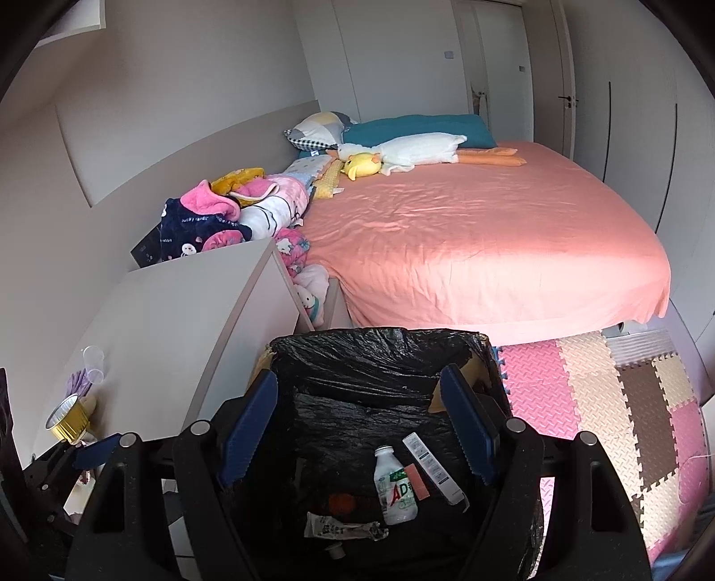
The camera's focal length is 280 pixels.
1. Need depth of the spot at (215, 115) from the camera. Measure in centimetres. Number only.
86.8
2. What's the camera's distance to the spot at (372, 298), in centimetres? Number only.
89.1
3. Need depth of the spot at (551, 324) from the camera. Measure in centimetres. Number only.
85.6
4. How far into the scene is the spot at (292, 417), counting from the camera, in centimetres? Number only.
42.6
5. How far does the spot at (372, 298) sit from the spot at (346, 330), in centimetres? Number only.
51.3
6. From this vantage point, how far off is the spot at (299, 450), in centimetres? Number only.
42.3
7. From this vantage point, how far off is the spot at (346, 330), in centimetres? Number only.
38.4
